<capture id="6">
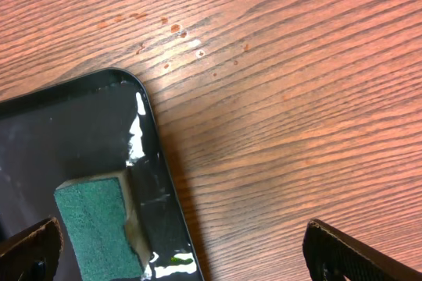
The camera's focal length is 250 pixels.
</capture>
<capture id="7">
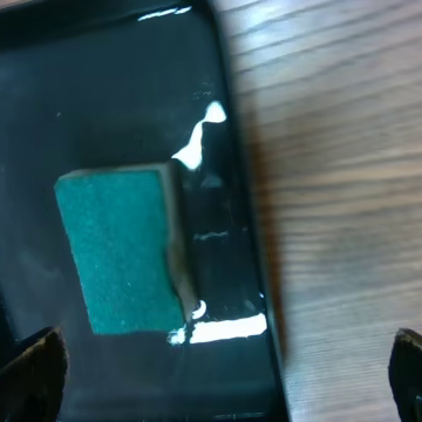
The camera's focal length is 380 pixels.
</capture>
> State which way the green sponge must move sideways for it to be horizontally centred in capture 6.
right
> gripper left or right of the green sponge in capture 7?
right
